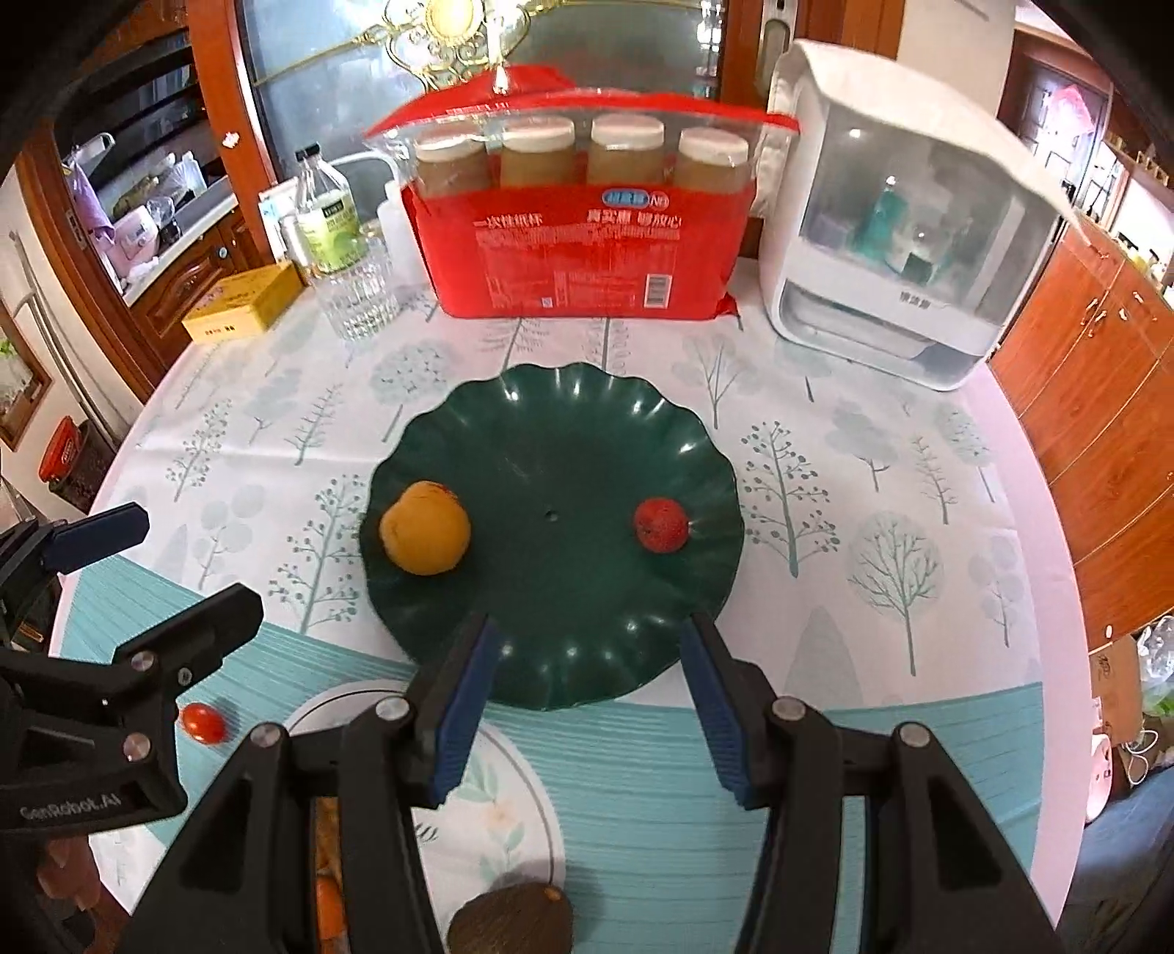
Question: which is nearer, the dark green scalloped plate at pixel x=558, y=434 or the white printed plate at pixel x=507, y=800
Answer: The white printed plate.

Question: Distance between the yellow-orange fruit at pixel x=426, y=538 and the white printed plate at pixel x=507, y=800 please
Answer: 6.1 inches.

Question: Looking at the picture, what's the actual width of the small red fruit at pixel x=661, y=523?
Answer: 1.3 inches.

